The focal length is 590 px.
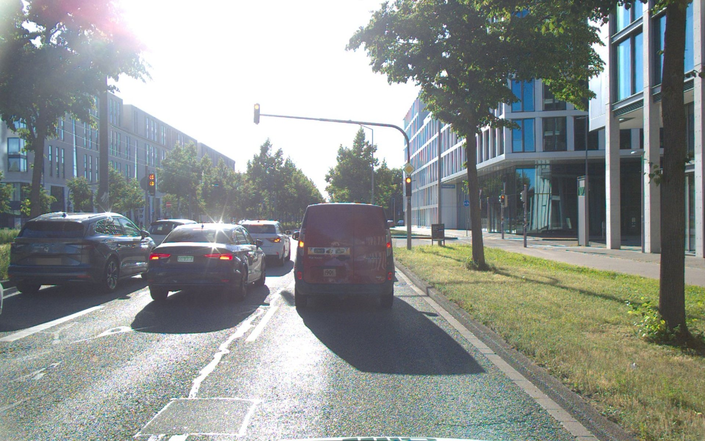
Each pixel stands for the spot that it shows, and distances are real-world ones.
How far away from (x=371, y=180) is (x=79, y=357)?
63.0 metres

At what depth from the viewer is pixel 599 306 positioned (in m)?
9.76

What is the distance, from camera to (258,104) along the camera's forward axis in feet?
86.4

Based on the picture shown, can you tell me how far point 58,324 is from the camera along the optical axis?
8695 mm

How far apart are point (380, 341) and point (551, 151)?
48.1 meters

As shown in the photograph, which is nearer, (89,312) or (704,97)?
(89,312)

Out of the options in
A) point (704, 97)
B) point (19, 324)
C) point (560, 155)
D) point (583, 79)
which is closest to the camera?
point (19, 324)

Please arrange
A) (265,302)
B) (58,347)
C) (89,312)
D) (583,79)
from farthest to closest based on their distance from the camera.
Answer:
(583,79)
(265,302)
(89,312)
(58,347)

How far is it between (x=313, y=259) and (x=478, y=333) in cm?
315

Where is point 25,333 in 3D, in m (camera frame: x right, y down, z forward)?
(-4.47, 1.49, 7.97)

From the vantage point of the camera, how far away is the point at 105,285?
1207 cm

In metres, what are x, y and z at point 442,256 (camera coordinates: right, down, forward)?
(3.13, 1.40, 22.01)

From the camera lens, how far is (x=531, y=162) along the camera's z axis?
179 feet

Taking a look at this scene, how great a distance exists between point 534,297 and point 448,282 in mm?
2550

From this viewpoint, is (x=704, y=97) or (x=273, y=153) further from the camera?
(x=273, y=153)

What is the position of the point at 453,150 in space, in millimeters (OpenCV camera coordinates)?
(12320, -8157, 76756)

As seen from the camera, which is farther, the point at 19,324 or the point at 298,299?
the point at 298,299

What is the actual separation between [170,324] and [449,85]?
11.0m

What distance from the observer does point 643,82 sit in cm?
2843

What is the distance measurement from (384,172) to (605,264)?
1909 inches

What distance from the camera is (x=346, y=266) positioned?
9.92m

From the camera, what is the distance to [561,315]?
349 inches

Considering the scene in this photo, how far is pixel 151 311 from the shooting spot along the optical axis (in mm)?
9894
